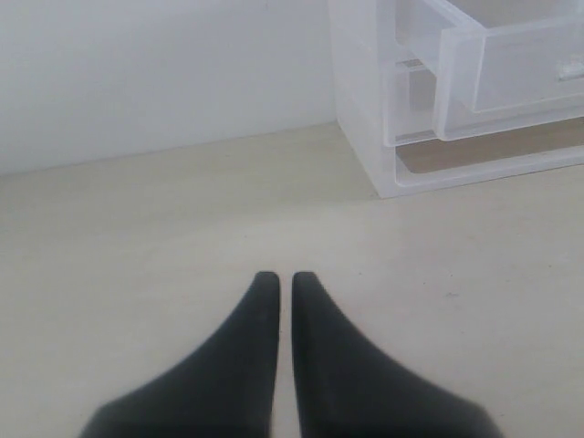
> What's the depth to the surface at (387, 68)?
Its depth is about 41.3 cm.
> I need to know if the surface at (549, 267) is closer than 30 cm to the camera.
no
> I'd like the distance from the camera to the surface at (129, 338).
Its depth is about 37.1 cm.
> Let me check the distance from the surface at (153, 173) to the surface at (387, 68).
Around 35.5 cm.
> Please compute the straight-line distance between the surface at (549, 267) and the surface at (129, 338).
approx 35.1 cm
> nearer the camera? the surface at (127, 237) or the surface at (153, 173)
It looks like the surface at (127, 237) is nearer.
> If I'm looking through this camera, how far away is the surface at (41, 230)?
53.2 cm.
